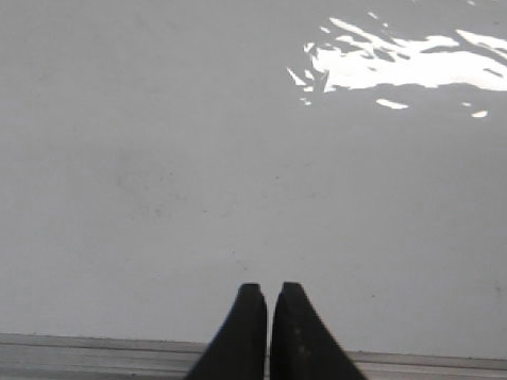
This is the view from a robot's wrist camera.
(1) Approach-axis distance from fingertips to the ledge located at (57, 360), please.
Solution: 26 millimeters
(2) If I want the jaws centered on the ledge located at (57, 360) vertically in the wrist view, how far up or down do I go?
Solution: Down by 31 millimeters
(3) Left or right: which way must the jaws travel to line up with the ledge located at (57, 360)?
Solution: Left
